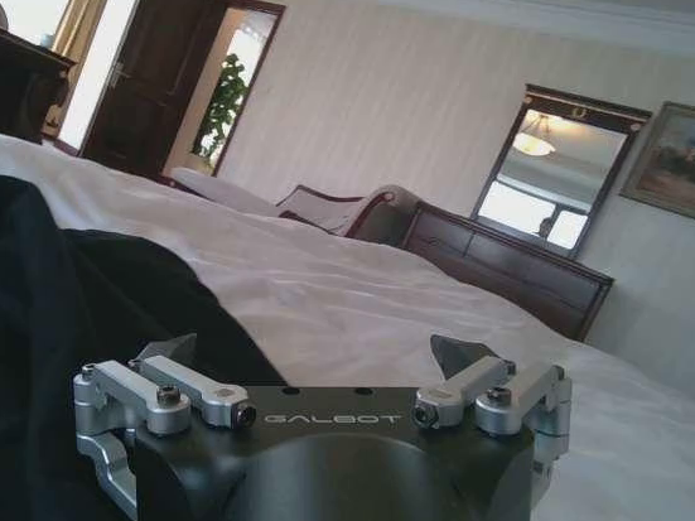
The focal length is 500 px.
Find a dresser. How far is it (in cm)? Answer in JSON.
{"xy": [548, 284], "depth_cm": 272.2}
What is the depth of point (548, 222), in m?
3.18
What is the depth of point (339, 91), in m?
4.11
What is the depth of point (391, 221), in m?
3.26
